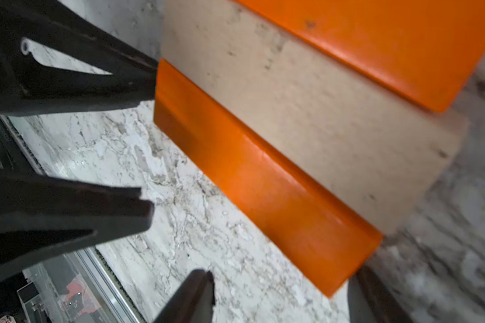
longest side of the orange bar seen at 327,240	0.084 meters
